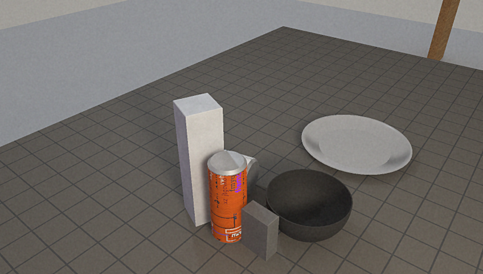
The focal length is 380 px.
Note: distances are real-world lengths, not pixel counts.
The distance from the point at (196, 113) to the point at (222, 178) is 0.090m.
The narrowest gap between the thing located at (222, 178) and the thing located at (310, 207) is 0.028m.
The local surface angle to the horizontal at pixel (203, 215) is 90°.
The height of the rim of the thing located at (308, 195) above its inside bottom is 0.062m.
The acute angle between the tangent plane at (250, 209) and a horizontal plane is 1°.
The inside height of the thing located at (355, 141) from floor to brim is 0.014m.
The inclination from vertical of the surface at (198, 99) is 90°.
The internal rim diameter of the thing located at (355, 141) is 0.206m.
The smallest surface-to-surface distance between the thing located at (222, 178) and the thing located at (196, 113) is 0.005m.
